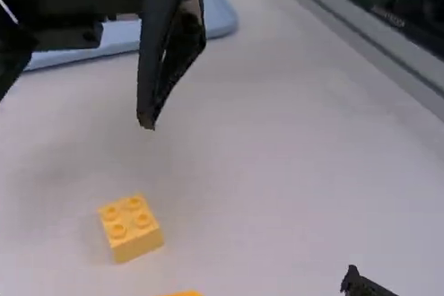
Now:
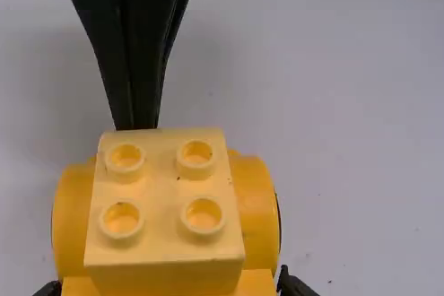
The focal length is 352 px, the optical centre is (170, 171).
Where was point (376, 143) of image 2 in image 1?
[284, 256]
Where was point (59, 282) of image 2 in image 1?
out of view
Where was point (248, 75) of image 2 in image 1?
[199, 214]
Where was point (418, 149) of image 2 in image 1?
[311, 257]
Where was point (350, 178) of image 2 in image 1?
[267, 287]
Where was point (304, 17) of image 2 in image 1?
[237, 155]
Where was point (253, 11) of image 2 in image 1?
[201, 155]
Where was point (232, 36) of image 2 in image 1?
[187, 180]
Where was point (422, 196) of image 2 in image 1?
[312, 293]
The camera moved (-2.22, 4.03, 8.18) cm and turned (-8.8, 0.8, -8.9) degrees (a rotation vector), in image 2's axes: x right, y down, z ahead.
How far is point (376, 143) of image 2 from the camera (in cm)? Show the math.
In image 1: (284, 256)
Lens distortion: small
With the camera's turn undone = (284, 256) rotated by (8.8, -0.8, 8.9) degrees = (266, 216)
Disparity in x = 266 - 376 = -110 px
Pixels from centre = 266 - 170 = 96 px
Depth = (focal length * move right - pixels from centre * move ahead) / disparity = (352 * (-2.22) - 96 * 8.18) / (-110) = (-781.44 - 785.28) / (-110) = -1566.72 / (-110) = 14.2 cm
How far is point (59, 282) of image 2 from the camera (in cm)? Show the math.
In image 1: out of view, so can't triangulate
Depth: about 8.5 cm
